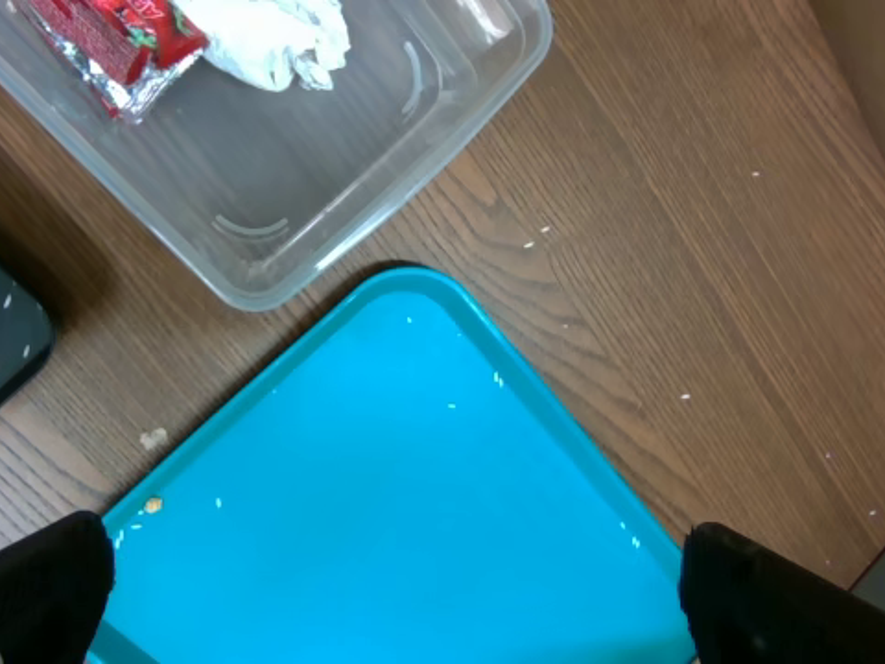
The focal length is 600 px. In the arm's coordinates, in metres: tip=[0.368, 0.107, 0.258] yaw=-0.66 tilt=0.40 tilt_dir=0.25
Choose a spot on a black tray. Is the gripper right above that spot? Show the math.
Black tray: pixel (4, 338)
Where the gripper would land: (283, 331)
Offset right in the image ≈ -0.139 m
Offset up in the image ≈ 0.001 m
Image right, in the arm's axes = (cos(yaw), sin(yaw)) = (cos(-0.66), sin(-0.66)) = (0.790, -0.613)
Image up, in the arm's axes = (-sin(yaw), cos(yaw)) = (0.613, 0.790)
Move = offset right × image right + offset up × image up = -0.139 × (0.790, -0.613) + 0.001 × (0.613, 0.790) = (-0.109, 0.086) m
New position = tip + move = (0.368, 0.107) + (-0.109, 0.086) = (0.259, 0.193) m
Length of the move = √((-0.109)² + 0.086²) = 0.139 m
Lined up (within 0.02 m)? 0.139 ≥ 0.02, so no
